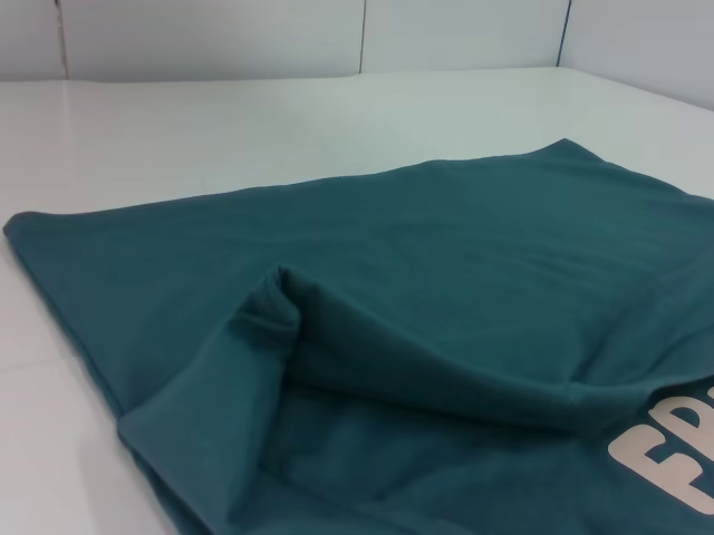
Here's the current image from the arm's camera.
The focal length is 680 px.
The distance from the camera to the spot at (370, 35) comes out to 98 cm.
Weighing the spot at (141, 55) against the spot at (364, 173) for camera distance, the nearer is the spot at (364, 173).
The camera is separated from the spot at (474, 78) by 103 cm.
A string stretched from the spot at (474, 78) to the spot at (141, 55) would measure 48 cm.
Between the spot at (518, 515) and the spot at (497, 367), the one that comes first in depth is the spot at (518, 515).
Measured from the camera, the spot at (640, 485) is 28 cm away.
